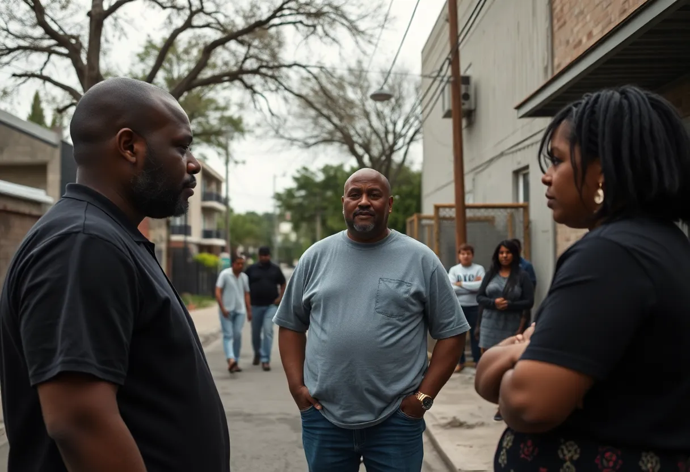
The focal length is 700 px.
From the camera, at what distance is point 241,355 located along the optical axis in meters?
13.1

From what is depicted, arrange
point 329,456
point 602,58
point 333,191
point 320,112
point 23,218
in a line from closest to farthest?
1. point 329,456
2. point 602,58
3. point 23,218
4. point 320,112
5. point 333,191

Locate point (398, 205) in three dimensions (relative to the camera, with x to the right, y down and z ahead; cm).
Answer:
(308, -179, 4056)

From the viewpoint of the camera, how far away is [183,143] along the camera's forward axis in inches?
74.2

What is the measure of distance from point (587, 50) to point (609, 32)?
1.50 ft

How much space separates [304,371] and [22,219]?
10.7 metres

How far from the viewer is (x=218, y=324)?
19.3 metres

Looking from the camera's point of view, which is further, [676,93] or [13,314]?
[676,93]

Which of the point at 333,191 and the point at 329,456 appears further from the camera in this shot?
the point at 333,191

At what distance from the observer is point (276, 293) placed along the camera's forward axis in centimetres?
1128

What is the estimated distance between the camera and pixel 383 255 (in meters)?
3.41

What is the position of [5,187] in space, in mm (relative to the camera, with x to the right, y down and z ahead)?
(-5698, -815, 11758)

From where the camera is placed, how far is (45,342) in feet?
4.77

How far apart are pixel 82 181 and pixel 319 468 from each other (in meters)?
1.98

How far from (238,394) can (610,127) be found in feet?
25.9

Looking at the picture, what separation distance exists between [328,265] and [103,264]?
6.53 ft

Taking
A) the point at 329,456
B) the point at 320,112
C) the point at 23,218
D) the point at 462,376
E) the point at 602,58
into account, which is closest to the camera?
the point at 329,456

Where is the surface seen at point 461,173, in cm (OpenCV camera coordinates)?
(183, -98, 1097)

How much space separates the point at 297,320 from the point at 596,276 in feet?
7.16

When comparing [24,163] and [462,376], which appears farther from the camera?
[24,163]

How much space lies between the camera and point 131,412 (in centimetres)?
162

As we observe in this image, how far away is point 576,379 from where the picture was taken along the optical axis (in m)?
1.53

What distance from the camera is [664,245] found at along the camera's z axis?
1.60 metres
